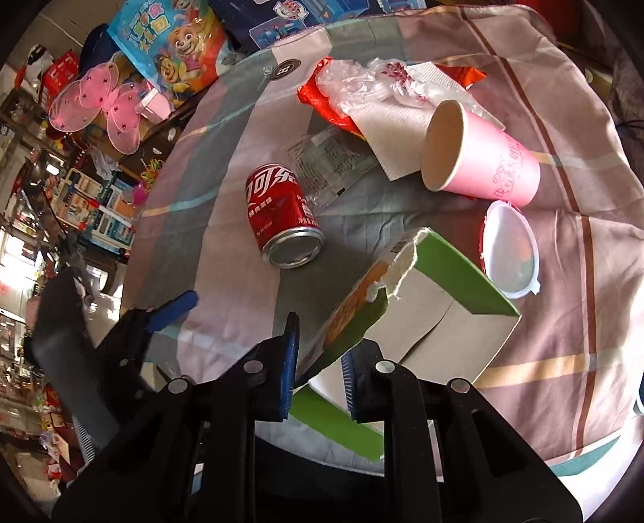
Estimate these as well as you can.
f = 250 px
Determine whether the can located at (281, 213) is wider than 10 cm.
no
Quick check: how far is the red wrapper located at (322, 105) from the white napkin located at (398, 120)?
approximately 7.3 cm
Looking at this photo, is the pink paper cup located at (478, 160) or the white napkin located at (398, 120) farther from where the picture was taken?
the white napkin
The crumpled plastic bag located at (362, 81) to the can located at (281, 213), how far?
approximately 14.1 cm
